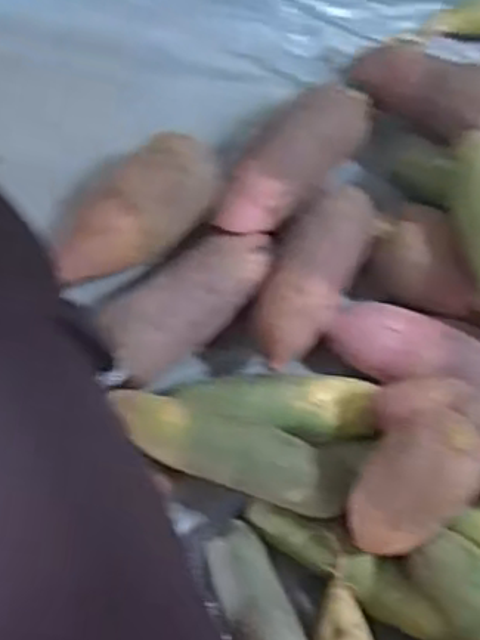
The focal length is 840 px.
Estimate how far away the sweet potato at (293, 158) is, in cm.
67.9
